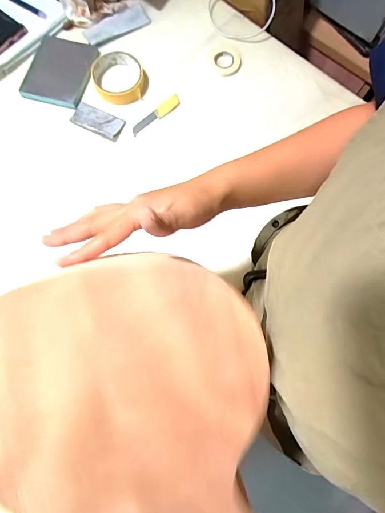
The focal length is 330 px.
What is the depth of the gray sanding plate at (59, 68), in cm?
54.8
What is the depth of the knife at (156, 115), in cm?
54.4
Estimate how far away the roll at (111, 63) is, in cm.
54.1
